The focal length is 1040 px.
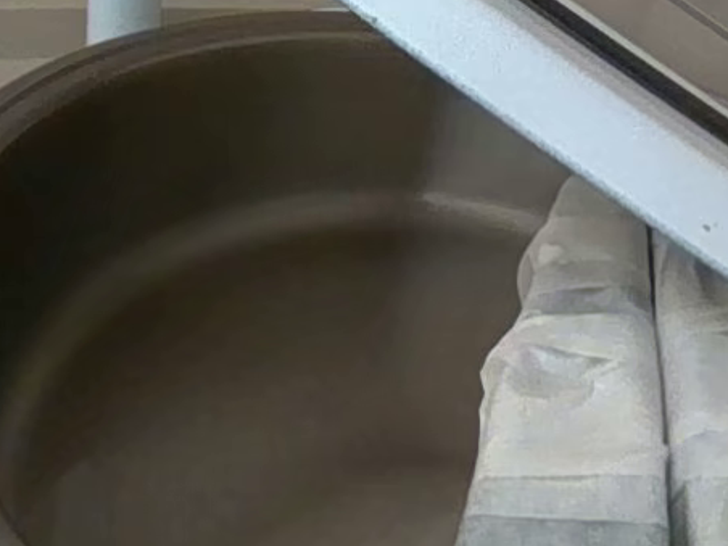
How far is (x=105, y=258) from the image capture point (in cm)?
35.9

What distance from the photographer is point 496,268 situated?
0.412 metres

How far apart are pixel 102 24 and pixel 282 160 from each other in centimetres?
16.0

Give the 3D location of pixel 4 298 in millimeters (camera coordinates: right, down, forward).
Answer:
(-97, 7, 312)

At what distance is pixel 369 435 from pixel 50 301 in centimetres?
10.9

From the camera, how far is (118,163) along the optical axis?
347mm

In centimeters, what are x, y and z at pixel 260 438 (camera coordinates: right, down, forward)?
(-3.1, 5.4, 35.1)

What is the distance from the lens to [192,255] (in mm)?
383

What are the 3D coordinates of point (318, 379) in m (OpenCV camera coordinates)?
(-0.014, 0.037, 0.373)

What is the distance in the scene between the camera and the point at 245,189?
1.292 ft

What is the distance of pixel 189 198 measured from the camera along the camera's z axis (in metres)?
0.379

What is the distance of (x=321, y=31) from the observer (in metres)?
0.374

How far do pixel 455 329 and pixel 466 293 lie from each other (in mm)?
18

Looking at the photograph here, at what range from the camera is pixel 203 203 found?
1.259ft

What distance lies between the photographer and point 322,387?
37.1 centimetres
